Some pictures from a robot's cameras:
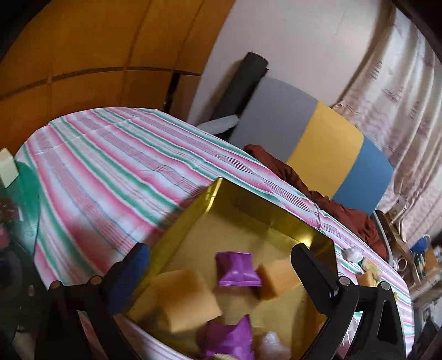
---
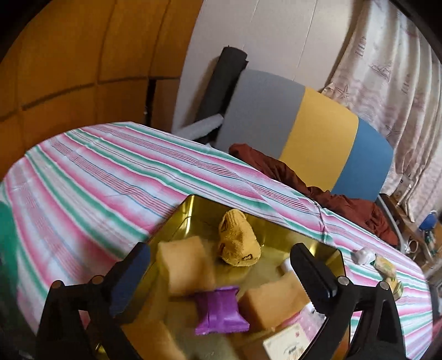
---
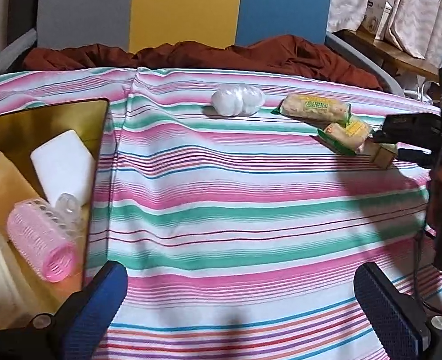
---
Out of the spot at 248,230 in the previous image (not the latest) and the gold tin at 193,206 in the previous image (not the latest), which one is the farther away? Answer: The gold tin at 193,206 in the previous image (not the latest).
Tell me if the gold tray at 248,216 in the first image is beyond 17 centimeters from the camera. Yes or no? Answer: Yes.
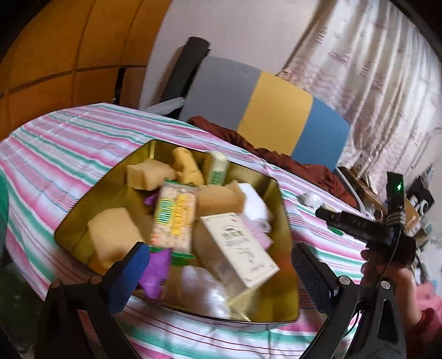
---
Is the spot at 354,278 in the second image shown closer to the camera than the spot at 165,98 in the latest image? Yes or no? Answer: Yes.
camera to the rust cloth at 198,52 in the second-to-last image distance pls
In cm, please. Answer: 46 centimeters.
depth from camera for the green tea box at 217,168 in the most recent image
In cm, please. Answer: 29 centimeters.
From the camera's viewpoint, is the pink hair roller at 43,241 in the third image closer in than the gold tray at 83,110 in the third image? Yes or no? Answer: Yes.
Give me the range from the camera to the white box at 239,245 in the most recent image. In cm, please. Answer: 18 centimeters.
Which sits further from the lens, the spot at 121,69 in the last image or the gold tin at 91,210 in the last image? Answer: The spot at 121,69 in the last image.
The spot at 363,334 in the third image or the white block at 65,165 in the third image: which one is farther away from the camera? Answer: The white block at 65,165 in the third image.
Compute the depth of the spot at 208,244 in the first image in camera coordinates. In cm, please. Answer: 26 centimeters.
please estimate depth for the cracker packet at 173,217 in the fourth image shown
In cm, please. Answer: 21 centimeters.
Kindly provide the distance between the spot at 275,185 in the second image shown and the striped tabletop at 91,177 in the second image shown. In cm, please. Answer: 44 centimeters.
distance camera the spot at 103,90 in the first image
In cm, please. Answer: 52 centimeters.
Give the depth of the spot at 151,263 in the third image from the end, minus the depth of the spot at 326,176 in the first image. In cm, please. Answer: -68 centimeters.
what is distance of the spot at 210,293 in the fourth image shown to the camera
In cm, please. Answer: 14 centimeters.
